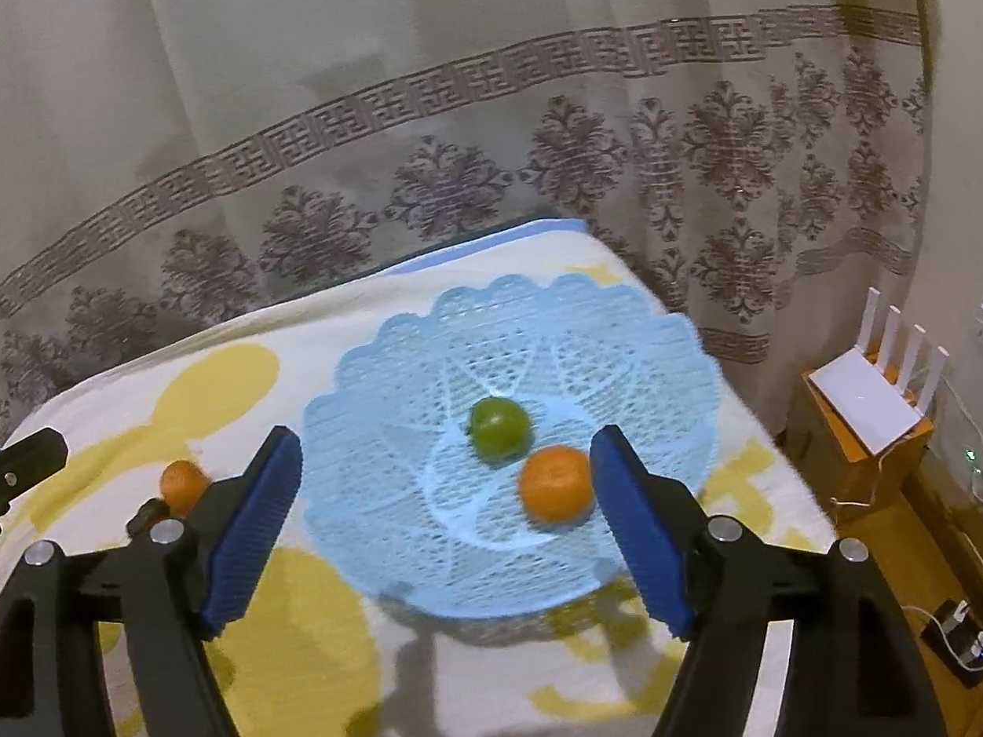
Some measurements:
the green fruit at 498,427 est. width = 1.4 inches
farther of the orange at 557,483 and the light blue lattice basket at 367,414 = The light blue lattice basket
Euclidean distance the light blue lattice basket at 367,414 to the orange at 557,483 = 4.9 inches
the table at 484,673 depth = 6.4 inches
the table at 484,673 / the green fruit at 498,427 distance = 4.9 inches
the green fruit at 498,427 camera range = 9.6 inches
